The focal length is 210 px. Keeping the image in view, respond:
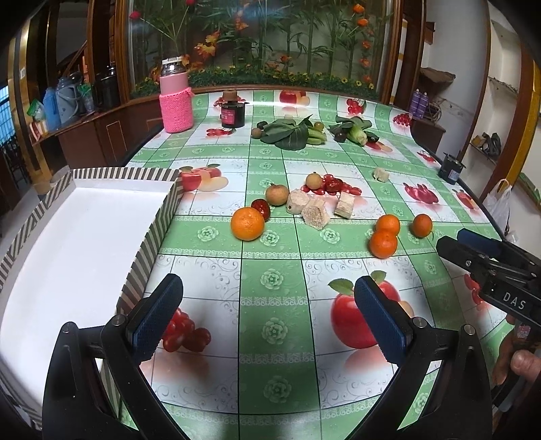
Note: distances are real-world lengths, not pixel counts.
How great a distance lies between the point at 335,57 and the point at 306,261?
1.47 meters

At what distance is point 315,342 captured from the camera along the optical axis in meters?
0.14

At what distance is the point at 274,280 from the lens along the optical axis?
0.602ft

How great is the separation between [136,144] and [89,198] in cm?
20.3

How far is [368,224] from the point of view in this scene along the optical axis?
0.805 ft

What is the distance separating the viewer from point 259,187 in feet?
0.94

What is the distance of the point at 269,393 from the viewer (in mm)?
112

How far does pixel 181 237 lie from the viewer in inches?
8.41

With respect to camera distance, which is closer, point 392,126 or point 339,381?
point 339,381

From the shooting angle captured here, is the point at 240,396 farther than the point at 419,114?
No

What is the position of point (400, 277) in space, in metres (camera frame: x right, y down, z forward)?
(0.142, 0.061, 0.186)

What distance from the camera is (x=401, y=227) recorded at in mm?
246

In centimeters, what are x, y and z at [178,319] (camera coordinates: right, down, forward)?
(-7.5, 8.1, 14.9)

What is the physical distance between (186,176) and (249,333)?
0.25 metres

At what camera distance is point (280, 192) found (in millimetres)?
244

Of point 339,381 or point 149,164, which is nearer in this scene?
point 339,381

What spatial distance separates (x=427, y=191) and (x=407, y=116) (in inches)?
16.06

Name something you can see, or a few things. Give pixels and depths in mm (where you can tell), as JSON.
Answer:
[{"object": "pink-sleeved jar", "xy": [176, 102], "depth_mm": 380}, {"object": "red date", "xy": [260, 206]}, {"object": "brown round fruit", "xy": [277, 194], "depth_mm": 244}, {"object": "striped-rim white tray", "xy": [162, 217], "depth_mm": 196}, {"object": "dark jar", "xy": [232, 115], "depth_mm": 432}]
